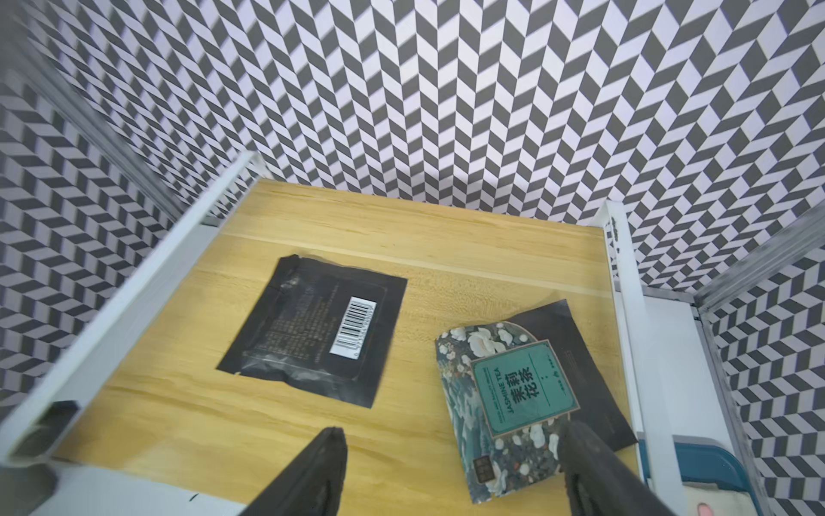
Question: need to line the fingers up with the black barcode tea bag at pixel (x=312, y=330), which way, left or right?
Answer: left

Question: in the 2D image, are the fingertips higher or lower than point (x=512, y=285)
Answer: lower

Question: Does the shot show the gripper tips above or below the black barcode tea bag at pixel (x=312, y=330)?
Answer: below

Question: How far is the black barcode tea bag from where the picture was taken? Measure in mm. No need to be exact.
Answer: 172

